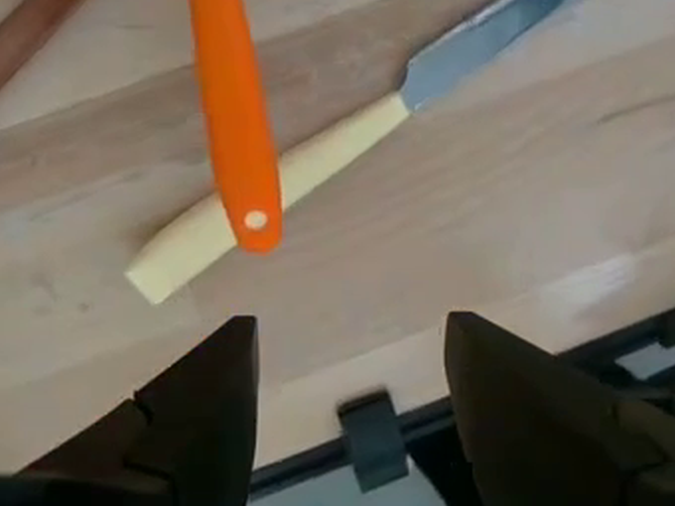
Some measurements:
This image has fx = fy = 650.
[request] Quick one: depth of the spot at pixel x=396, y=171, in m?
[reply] Approximately 0.235 meters
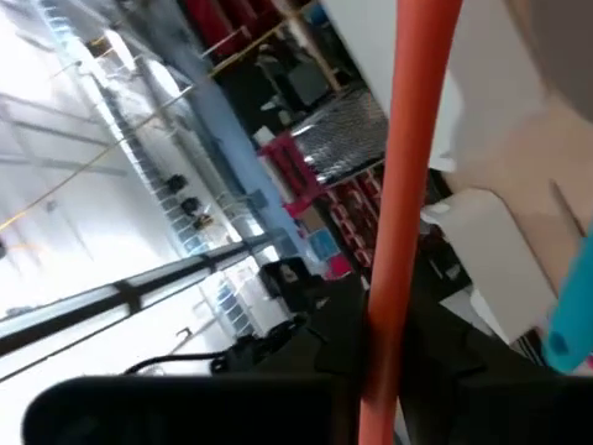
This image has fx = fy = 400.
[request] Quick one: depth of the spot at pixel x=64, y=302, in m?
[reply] Approximately 1.951 meters
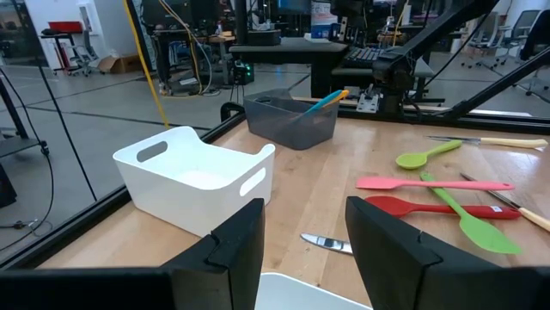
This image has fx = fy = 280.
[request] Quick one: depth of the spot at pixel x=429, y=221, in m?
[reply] Approximately 0.353 meters
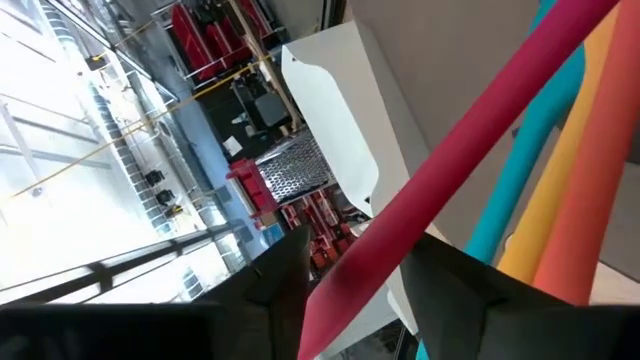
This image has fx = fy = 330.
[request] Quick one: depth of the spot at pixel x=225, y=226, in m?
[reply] Approximately 4.912 meters
